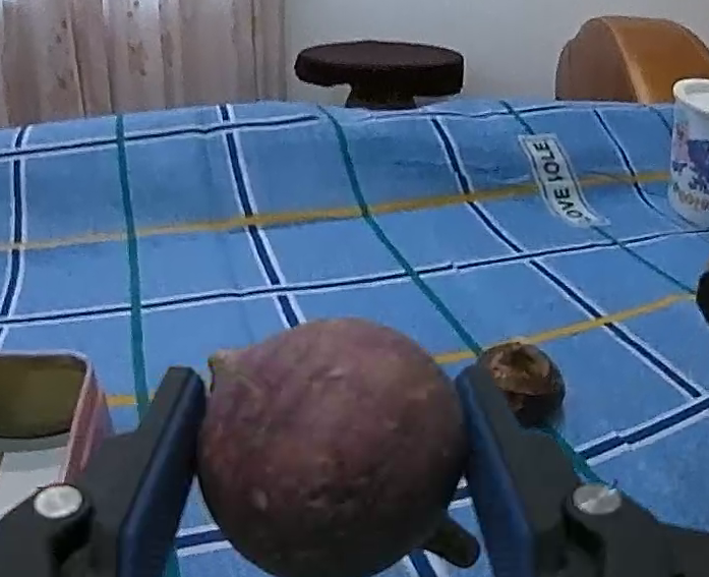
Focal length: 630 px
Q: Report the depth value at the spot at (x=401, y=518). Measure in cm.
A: roughly 9.5 centimetres
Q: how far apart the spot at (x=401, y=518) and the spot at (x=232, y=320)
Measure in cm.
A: roughly 22.9 centimetres
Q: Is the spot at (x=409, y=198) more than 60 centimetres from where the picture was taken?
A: nope
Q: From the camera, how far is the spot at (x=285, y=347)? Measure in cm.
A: roughly 10.4 centimetres
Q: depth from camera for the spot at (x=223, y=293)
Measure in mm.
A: roughly 334 millimetres
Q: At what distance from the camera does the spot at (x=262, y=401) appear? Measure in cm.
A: roughly 9.8 centimetres
